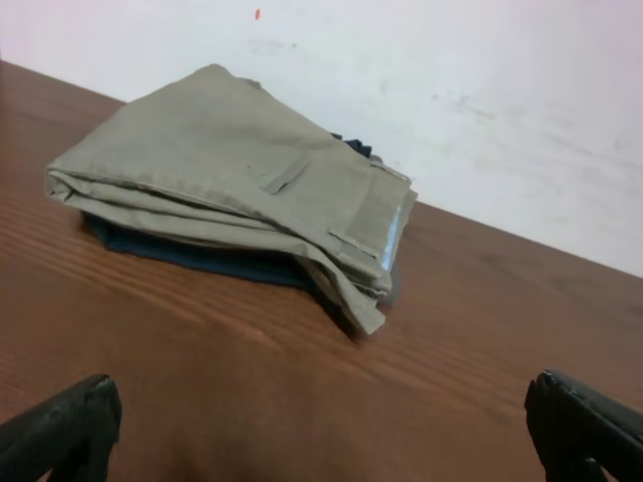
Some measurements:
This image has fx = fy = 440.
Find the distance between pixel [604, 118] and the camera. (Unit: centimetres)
51.8 cm

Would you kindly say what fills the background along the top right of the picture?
A white, marked wall

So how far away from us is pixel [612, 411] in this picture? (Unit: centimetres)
7.1 cm

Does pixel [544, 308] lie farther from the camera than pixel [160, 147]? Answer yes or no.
yes

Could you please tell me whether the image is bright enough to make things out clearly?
Yes, it's well lit

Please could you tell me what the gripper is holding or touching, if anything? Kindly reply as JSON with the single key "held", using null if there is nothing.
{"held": null}

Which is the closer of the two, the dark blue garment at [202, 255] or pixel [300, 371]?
pixel [300, 371]

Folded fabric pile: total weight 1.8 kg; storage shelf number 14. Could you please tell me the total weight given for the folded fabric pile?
1.8 kg

